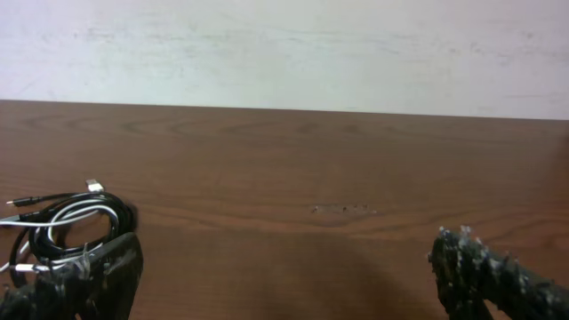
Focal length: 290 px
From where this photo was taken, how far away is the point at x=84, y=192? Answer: 0.374 m
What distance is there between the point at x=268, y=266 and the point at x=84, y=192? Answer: 0.269 m
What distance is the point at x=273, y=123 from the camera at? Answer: 0.552 m
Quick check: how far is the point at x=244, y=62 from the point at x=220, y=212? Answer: 0.327 m
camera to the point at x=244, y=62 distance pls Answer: 0.555 m
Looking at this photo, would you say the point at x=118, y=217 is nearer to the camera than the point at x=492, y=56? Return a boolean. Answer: true
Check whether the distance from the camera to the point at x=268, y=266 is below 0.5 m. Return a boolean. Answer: true
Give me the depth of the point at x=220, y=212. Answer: 0.344 m
